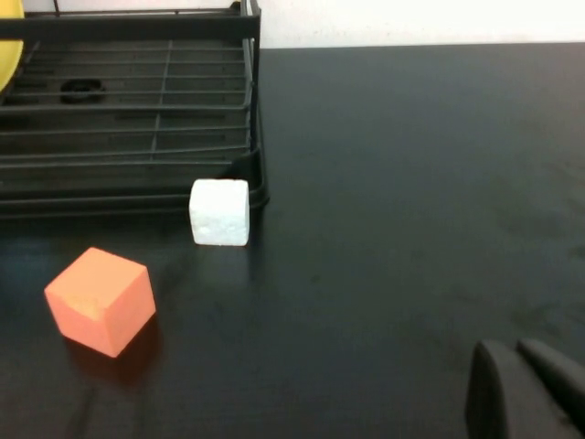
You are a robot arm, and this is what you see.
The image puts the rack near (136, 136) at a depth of 17.1 in.
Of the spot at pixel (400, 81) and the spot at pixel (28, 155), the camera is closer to the spot at pixel (28, 155).
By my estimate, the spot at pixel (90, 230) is 14.7 in from the camera.
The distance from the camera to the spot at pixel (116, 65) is 21.5 in.
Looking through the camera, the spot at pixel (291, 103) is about 20.6 in away.
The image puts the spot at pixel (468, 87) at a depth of 22.6 in.
